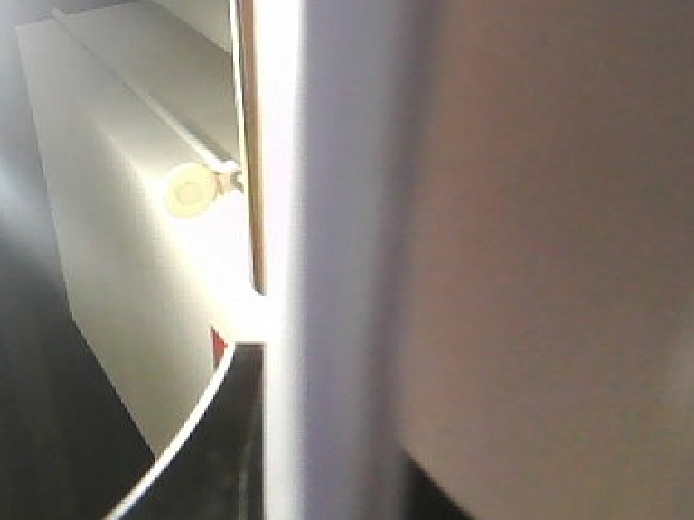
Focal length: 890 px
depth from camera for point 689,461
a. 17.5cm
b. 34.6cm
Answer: b
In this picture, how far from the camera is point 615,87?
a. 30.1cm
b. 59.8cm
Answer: a
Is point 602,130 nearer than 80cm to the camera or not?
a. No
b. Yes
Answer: b
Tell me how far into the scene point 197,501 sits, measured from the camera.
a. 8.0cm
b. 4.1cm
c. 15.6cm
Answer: a
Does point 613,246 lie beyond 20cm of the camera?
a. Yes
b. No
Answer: a
